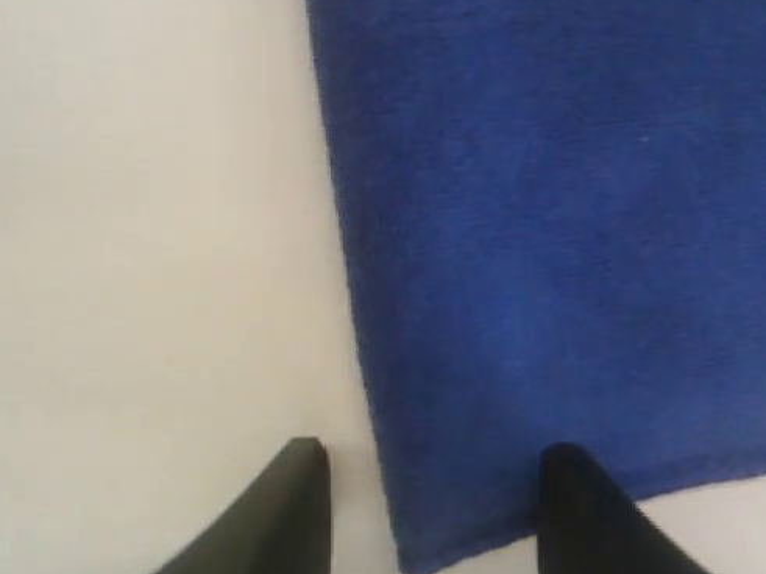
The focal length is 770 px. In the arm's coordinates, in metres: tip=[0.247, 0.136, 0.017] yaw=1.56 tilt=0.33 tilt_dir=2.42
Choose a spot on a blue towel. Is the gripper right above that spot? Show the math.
Blue towel: pixel (635, 180)
Spot straight below the gripper: (423, 487)
Offset right in the image ~ 0.035 m
Offset up in the image ~ 0.051 m
Image right, in the arm's axes = (cos(yaw), sin(yaw)) = (cos(1.56), sin(1.56)) = (0.011, 1.000)
Image up, in the arm's axes = (-sin(yaw), cos(yaw)) = (-1.000, 0.011)
Move = offset right * image right + offset up * image up = 0.035 * (0.011, 1.000) + 0.051 * (-1.000, 0.011) = (-0.051, 0.036) m
Target = tip + move = (0.247, 0.136) + (-0.051, 0.036) = (0.196, 0.172) m
Distance to move = sqrt((-0.051)**2 + 0.036**2) = 0.062 m
Lined up (within 0.02 m)? 0.062 >= 0.02, so no
